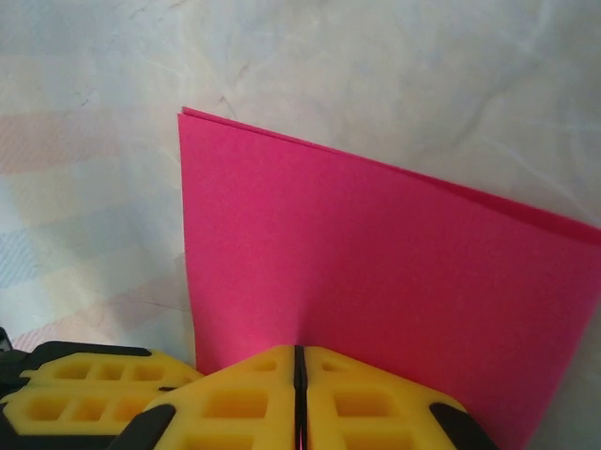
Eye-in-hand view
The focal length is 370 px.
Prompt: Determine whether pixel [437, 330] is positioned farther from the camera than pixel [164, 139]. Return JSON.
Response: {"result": false}

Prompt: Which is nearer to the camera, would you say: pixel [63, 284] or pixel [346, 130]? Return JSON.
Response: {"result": "pixel [346, 130]"}

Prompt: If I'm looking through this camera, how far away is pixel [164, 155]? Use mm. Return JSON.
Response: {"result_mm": 109}

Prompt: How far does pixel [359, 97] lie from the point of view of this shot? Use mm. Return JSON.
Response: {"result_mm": 63}

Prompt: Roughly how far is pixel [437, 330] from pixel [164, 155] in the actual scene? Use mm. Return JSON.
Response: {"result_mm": 87}

